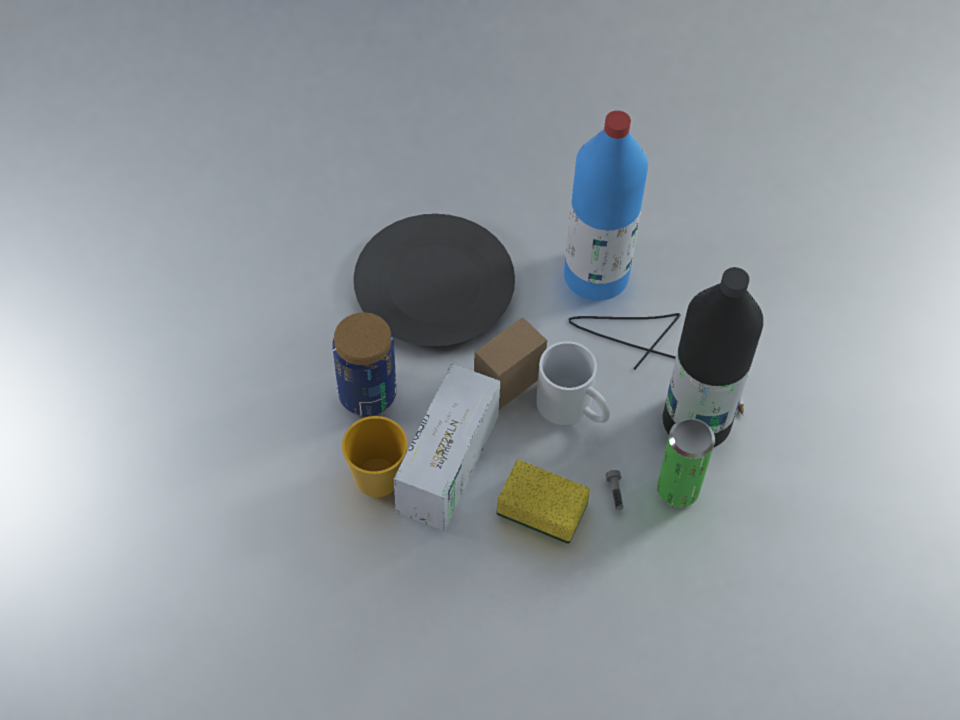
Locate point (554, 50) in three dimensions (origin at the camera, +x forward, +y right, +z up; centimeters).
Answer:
(228.7, 11.0, 45.7)

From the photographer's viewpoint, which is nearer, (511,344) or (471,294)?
(511,344)

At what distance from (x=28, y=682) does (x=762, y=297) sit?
1040mm

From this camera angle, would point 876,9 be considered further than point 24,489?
Yes

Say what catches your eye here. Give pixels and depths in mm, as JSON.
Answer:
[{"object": "bolt", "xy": [616, 491], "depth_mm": 1886}, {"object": "box", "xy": [447, 447], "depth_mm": 1829}]

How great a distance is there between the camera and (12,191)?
2131mm

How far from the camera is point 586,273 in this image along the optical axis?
2006 millimetres

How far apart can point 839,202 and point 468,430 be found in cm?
66.7

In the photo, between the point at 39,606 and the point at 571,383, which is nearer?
the point at 39,606

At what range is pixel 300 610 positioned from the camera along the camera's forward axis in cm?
181.1

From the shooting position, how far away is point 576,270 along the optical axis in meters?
2.02

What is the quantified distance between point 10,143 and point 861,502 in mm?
1256

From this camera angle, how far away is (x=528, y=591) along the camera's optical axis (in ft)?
6.00

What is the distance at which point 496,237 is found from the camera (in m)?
2.08

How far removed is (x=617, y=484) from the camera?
1.89m

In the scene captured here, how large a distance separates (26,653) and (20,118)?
812 millimetres

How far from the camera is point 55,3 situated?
232.0cm

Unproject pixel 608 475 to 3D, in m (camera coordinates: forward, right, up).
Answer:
(1.895, 0.157, -0.141)
